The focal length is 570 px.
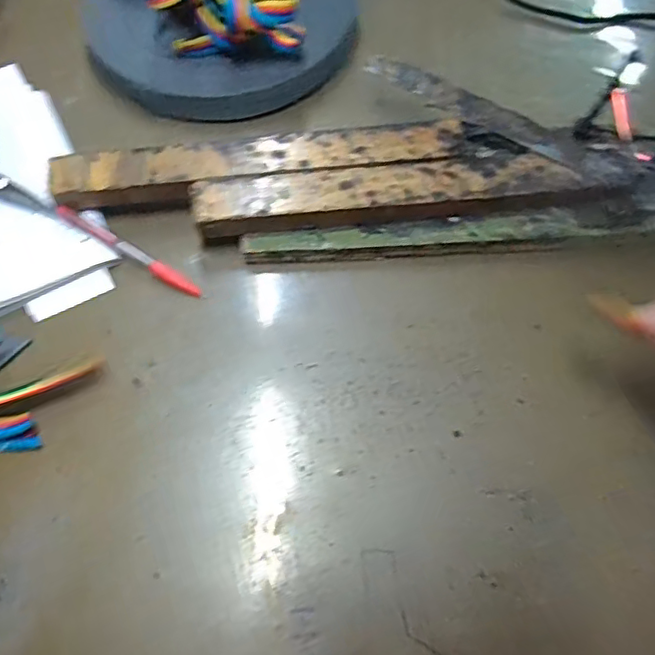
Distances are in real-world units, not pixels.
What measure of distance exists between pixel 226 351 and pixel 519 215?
250mm

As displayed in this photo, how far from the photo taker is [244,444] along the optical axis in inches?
15.68

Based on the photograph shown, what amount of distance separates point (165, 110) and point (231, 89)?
2.68 inches

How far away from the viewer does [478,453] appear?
0.405m

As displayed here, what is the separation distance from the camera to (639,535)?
0.396m

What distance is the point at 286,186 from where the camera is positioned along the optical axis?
433mm

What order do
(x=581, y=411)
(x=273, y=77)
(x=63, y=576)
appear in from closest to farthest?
(x=63, y=576) < (x=581, y=411) < (x=273, y=77)

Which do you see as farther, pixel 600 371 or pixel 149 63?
pixel 149 63

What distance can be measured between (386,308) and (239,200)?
0.138m

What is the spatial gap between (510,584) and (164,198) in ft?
1.213

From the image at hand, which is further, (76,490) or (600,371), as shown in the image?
(600,371)

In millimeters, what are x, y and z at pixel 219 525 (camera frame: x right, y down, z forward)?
(-74, 132, 379)

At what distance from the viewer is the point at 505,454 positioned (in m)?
0.407

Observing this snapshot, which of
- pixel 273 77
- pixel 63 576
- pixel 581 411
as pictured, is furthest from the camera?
pixel 273 77

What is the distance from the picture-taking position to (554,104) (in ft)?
1.768

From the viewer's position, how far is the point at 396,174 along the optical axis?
444mm

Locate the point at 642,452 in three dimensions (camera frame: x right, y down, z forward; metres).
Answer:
(0.212, 0.084, 0.414)

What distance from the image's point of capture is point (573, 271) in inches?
18.05

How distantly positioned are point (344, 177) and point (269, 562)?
0.280 meters

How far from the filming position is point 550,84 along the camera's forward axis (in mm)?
544

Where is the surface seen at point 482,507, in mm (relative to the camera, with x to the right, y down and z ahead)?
(100, 118, 390)

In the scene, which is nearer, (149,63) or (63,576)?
(63,576)

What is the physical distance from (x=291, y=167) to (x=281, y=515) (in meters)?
0.256
